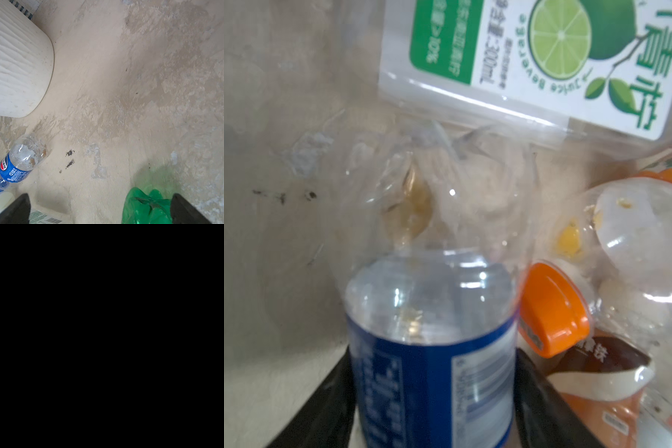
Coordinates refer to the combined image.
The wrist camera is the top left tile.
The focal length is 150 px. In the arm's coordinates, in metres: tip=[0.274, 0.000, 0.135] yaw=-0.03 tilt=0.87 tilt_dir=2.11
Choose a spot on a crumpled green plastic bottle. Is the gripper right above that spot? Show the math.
Crumpled green plastic bottle: at (145, 220)
Where the gripper would land: (152, 182)
Error right in the picture: about 0.002 m
Error up in the picture: about -0.029 m
Picture right, in the arm's axes = (cos(yaw), sin(yaw)) = (cos(-0.03), sin(-0.03)) = (1.000, -0.030)
Picture up, in the arm's axes = (-sin(yaw), cos(yaw)) = (0.030, 1.000)
Move = error right * picture right + error up * picture up = 0.002 * (1.000, -0.030) + (-0.029) * (0.030, 1.000) = (0.001, -0.029) m
Target = tip + move = (0.274, 0.000) + (0.001, -0.029) = (0.275, -0.029) m
Distance to move = sqrt(0.001^2 + (-0.029)^2) = 0.029 m
Lined up (within 0.02 m)? 0.029 >= 0.02, so no
